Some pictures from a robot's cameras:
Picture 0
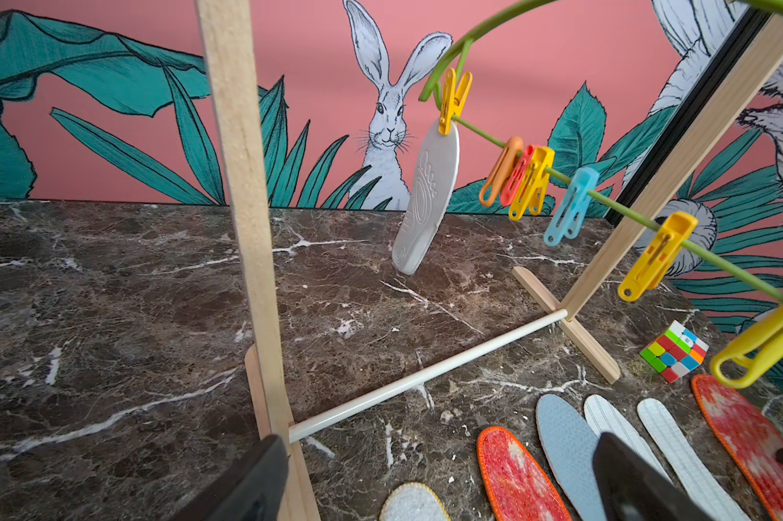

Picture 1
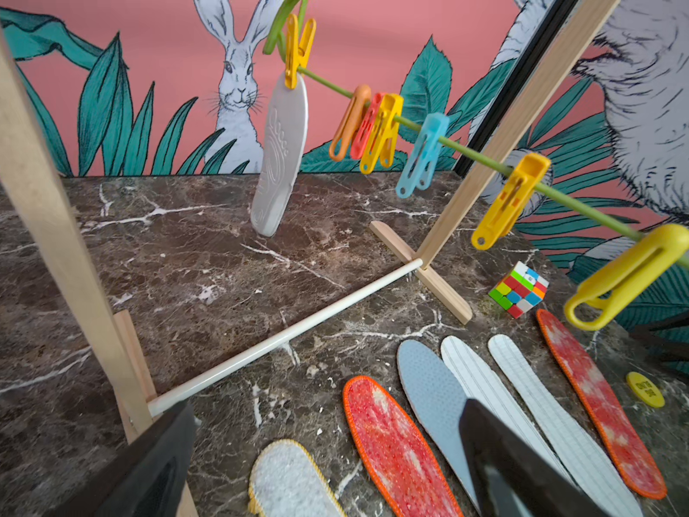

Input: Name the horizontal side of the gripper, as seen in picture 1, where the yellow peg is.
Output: right
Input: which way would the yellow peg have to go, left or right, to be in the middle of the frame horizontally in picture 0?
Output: left
